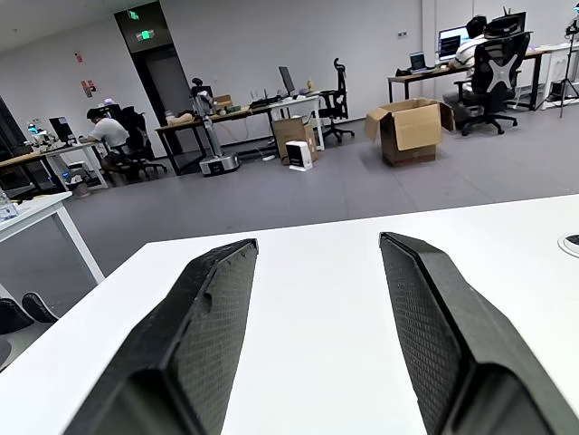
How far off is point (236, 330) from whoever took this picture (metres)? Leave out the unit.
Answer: 0.082
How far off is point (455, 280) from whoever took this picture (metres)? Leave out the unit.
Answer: 0.064
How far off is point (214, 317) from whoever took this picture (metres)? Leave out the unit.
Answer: 0.067
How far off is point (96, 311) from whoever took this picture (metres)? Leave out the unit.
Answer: 0.446
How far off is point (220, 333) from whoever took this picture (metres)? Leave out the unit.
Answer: 0.069
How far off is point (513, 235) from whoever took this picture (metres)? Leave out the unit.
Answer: 0.400
